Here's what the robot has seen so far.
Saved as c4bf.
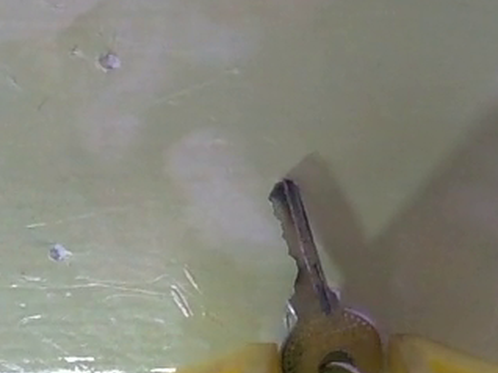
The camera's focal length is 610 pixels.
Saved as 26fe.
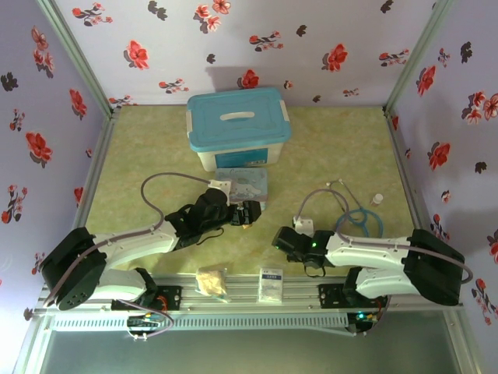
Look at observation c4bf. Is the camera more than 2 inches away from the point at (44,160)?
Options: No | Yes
Yes

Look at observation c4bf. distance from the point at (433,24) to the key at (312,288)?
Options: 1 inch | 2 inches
2 inches

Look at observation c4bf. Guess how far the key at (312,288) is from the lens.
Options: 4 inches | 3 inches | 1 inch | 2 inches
4 inches

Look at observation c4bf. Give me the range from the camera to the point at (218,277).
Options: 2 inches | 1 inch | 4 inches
4 inches

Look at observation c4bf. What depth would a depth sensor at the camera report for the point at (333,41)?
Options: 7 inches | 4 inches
4 inches

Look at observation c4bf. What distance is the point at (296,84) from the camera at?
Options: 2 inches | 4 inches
4 inches

